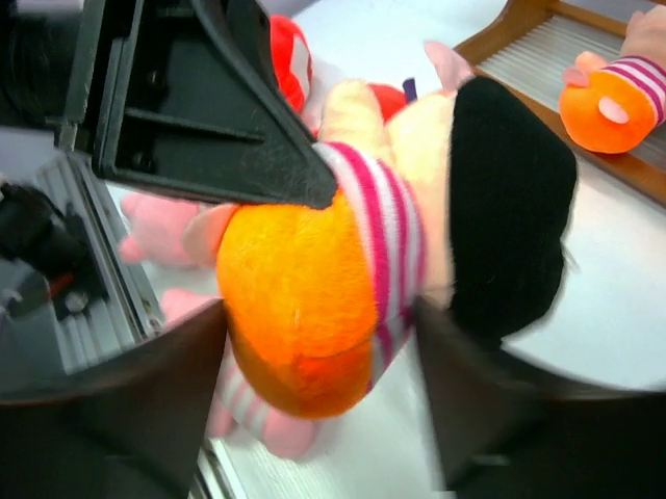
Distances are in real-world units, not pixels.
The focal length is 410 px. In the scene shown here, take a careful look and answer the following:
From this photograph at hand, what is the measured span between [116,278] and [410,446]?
1.411 feet

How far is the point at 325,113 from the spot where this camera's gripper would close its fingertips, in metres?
0.073

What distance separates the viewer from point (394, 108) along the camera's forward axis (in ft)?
1.426

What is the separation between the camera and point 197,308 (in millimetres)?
392

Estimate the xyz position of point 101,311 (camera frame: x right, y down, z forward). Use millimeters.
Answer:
(-298, 75, 520)

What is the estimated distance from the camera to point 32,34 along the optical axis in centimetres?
16.6

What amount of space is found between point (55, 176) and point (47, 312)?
1.034ft

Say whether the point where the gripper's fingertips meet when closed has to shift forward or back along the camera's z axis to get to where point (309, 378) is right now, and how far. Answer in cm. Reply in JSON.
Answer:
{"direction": "back", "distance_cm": 2.2}

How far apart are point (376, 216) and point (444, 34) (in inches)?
24.55

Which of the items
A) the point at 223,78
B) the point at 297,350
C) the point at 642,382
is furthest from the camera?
the point at 642,382

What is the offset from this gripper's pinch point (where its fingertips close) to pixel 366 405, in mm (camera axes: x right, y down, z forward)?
(34, 118, 218)

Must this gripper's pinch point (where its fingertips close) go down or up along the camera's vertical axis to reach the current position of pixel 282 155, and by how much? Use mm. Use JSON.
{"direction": "up", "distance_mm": 52}

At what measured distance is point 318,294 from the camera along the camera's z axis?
12.4cm

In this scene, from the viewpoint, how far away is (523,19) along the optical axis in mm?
558

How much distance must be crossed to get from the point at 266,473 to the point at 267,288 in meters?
0.296

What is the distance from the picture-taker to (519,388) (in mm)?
67

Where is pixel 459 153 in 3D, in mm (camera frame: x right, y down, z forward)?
(43, -34, 142)

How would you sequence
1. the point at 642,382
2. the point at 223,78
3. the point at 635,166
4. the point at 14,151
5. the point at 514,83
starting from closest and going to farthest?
the point at 223,78 → the point at 642,382 → the point at 635,166 → the point at 514,83 → the point at 14,151

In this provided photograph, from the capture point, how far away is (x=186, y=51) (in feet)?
0.480

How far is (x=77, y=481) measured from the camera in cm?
6.6

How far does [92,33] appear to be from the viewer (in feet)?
0.473

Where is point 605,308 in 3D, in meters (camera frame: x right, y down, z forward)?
(0.235, 0.048, 0.354)

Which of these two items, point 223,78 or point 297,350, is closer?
point 297,350

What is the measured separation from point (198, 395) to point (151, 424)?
0.095ft

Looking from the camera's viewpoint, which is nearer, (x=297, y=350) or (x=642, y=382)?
(x=297, y=350)

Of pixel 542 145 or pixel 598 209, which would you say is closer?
pixel 542 145

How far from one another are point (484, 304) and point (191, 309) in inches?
12.36
